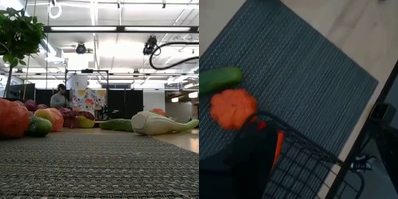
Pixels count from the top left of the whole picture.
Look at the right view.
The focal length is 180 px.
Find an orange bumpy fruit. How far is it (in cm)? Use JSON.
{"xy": [233, 108], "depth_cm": 30.1}
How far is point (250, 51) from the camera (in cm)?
36.4
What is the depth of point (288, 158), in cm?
38.7
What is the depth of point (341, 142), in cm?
43.1
